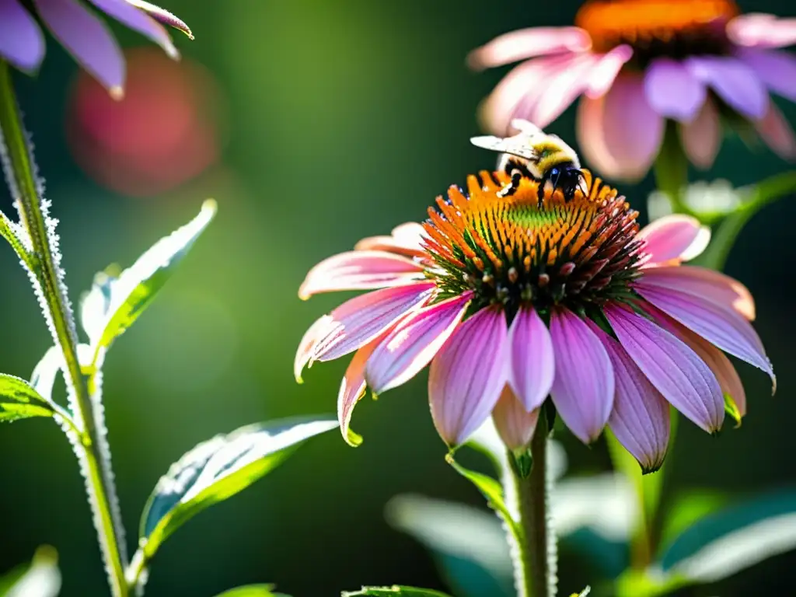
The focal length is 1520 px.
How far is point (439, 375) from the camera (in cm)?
25.0
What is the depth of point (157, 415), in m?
0.537
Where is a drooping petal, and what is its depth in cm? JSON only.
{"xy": [637, 410], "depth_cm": 24.5}
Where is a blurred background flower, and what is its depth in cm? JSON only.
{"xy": [147, 126], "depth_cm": 68.9}
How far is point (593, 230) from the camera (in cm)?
27.4
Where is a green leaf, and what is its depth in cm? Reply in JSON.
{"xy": [221, 473], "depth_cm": 25.3}
